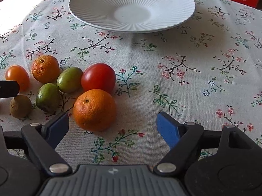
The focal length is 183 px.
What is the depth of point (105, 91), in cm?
16.9
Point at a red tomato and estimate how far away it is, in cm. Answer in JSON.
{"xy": [98, 78], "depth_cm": 18.2}
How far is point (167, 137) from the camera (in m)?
0.109
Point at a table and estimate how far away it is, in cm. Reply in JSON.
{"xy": [224, 63], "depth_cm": 22.6}
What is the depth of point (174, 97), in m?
0.194
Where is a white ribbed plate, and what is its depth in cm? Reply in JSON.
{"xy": [175, 2], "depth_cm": 28.5}
